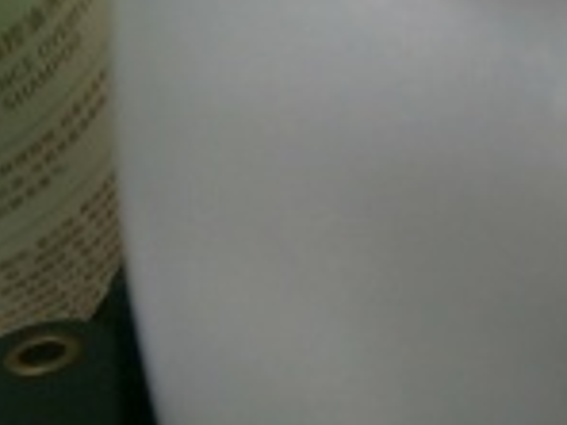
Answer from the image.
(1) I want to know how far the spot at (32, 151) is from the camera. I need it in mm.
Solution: It's roughly 112 millimeters from the lens.
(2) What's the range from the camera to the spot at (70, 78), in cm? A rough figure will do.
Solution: It's about 11 centimeters away.
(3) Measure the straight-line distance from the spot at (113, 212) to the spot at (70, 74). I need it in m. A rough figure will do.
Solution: ~0.02 meters
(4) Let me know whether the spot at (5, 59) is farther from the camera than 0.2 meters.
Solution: nope
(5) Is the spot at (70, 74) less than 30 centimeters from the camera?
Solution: yep
